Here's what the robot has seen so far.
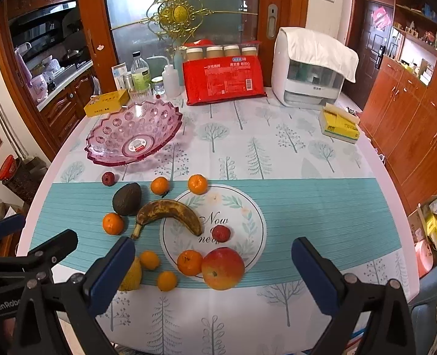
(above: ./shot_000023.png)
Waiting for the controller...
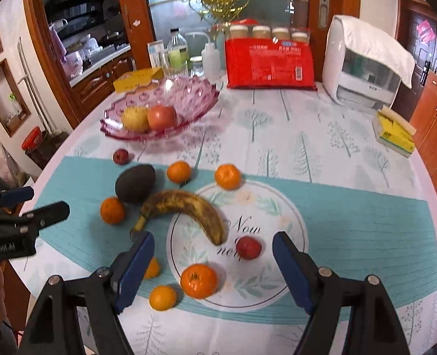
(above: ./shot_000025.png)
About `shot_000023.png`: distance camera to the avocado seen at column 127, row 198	33.0 cm.
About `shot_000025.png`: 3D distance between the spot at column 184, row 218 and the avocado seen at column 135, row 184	9.2 cm.
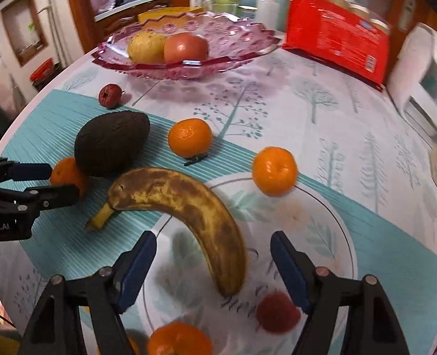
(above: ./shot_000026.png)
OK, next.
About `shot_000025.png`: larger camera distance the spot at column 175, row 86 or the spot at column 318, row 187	The spot at column 175, row 86.
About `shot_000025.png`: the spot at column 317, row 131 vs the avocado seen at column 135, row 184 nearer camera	The avocado seen at column 135, row 184.
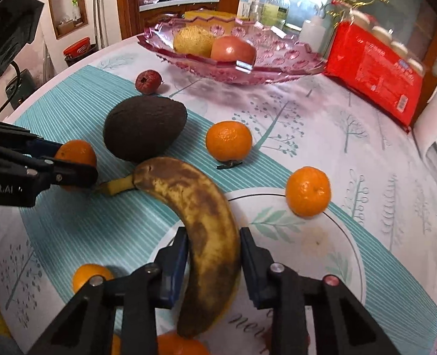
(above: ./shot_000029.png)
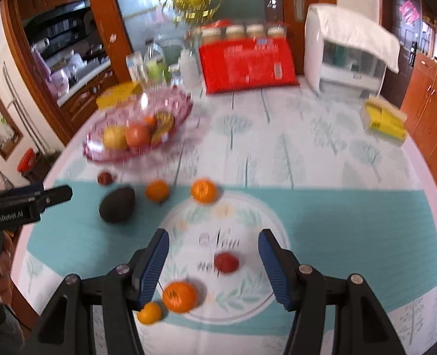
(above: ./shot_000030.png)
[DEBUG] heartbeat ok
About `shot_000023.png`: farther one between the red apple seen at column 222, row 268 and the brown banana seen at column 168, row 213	The brown banana.
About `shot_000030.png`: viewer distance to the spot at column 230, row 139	38.8 cm.
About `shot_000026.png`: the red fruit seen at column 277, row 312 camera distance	9.7 cm.
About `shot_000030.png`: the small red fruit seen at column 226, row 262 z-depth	21.3 cm.
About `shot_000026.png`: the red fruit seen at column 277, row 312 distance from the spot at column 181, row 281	7.6 cm.
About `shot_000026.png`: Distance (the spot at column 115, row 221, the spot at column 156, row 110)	14.0 cm.
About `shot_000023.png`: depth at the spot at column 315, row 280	7.8 cm.
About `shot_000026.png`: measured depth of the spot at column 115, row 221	14.6 cm.
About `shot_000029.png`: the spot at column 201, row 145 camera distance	18.1 cm.
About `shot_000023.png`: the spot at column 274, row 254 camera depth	31.3 cm.
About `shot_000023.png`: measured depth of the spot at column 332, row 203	37.7 cm.
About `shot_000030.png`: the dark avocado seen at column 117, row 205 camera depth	26.3 cm.
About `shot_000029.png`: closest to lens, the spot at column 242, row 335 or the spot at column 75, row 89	The spot at column 242, row 335.
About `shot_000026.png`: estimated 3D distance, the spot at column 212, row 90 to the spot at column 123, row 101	12.5 cm.
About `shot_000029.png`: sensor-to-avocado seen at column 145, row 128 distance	12.9 cm.
